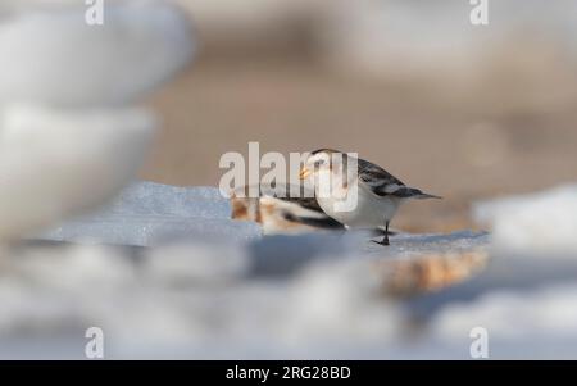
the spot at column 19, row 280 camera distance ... 5.1 ft.
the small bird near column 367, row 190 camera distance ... 5.9 ft.
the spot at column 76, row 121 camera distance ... 5.1 ft.
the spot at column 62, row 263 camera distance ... 5.1 ft.
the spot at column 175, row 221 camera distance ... 5.4 ft.
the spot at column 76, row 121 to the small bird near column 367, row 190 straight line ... 1.2 ft.
